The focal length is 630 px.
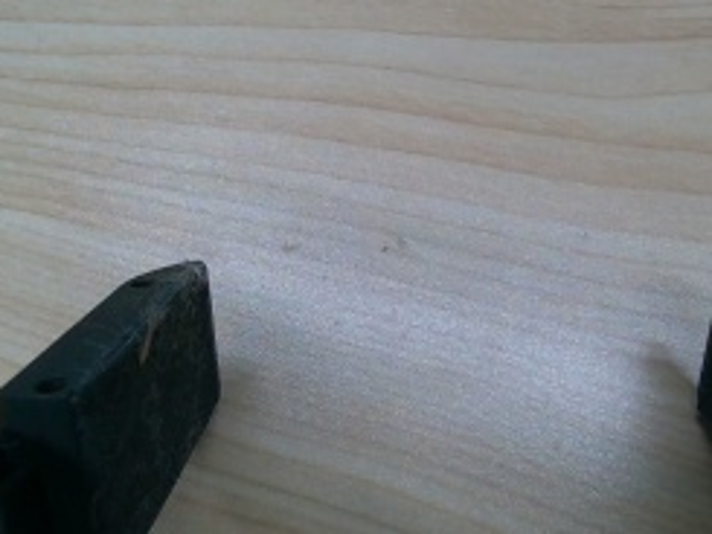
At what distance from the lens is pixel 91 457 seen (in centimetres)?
6.3

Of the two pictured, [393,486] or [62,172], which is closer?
[393,486]

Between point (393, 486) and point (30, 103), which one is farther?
point (30, 103)

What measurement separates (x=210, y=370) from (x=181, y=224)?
34 millimetres

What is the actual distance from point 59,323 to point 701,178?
0.407ft

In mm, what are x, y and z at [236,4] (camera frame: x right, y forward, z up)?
(-27, 146, 59)

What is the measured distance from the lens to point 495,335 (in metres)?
0.109

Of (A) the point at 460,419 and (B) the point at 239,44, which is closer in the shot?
(A) the point at 460,419

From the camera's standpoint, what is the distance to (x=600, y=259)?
11.4 cm

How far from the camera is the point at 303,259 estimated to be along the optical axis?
11.8cm

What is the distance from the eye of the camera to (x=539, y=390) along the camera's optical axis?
105mm

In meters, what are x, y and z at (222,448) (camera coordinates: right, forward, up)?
(-0.022, 0.104, -0.030)

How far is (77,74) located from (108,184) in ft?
0.098

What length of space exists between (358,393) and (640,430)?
47mm

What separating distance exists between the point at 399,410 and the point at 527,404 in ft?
0.071

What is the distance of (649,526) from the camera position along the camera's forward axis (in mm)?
94

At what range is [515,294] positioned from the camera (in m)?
0.112

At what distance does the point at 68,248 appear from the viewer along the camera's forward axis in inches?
4.79

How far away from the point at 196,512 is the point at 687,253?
0.318 feet

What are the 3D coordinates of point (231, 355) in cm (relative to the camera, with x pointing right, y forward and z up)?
(-2.1, 11.1, -1.5)

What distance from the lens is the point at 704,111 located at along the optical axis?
12.7 centimetres
